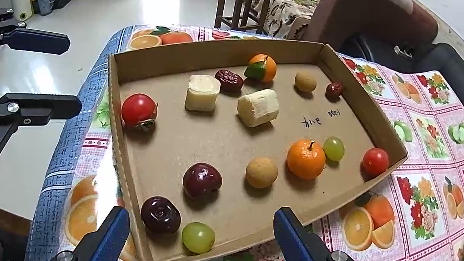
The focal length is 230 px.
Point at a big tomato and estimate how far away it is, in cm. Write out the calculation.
Location: (138, 109)
Opposite edges: (121, 111), (157, 111)
Size in the image = 157 - 121 = 36 px
True size ≈ 3.2 cm
Distance = focal length · true size / size in the image = 230 · 3.2 / 36 = 20.4 cm
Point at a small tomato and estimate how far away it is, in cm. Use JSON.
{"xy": [375, 161], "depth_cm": 20.1}
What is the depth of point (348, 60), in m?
0.351
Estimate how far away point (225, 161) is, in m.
0.205
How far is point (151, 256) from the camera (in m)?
0.151
